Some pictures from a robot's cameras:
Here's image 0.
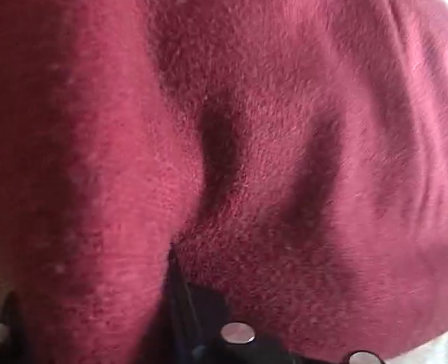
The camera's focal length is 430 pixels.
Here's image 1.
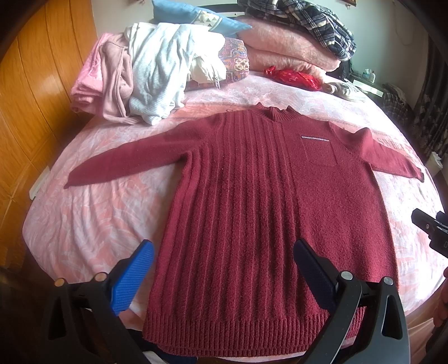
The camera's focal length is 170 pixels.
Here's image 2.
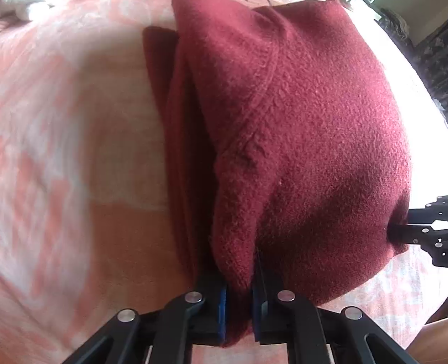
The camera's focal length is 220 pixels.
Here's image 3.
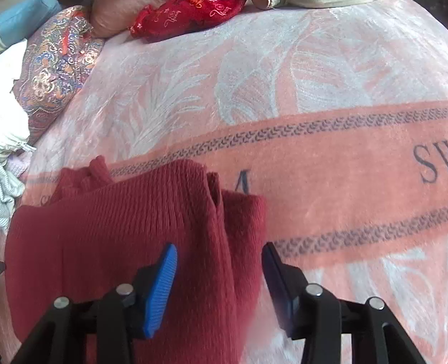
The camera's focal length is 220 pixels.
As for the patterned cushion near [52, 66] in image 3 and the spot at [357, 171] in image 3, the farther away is the patterned cushion near [52, 66] in image 3.
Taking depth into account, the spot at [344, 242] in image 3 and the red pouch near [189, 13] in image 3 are 46.7 centimeters apart.
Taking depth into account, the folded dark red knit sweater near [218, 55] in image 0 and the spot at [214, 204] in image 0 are 5.1 centimeters apart.
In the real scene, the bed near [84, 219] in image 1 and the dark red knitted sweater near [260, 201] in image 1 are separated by 40.6 centimeters, point to point.
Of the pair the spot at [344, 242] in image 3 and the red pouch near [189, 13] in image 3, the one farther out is the red pouch near [189, 13] in image 3.
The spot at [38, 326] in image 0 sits 7.9 centimeters from the camera.
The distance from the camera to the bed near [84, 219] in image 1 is 31.4 centimeters.
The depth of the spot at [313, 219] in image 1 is 28.0 centimeters.
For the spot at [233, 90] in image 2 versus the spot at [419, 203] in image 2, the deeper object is the spot at [419, 203] in image 2.
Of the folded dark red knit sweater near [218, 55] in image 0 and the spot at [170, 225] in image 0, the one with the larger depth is the folded dark red knit sweater near [218, 55] in image 0.
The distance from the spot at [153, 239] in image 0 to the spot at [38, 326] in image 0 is 3.4 centimeters.
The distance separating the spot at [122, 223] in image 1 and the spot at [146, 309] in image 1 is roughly 17.8 centimeters.
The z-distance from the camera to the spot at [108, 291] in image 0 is 8.5 centimeters.
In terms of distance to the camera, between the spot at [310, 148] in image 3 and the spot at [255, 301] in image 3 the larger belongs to the spot at [310, 148] in image 3.
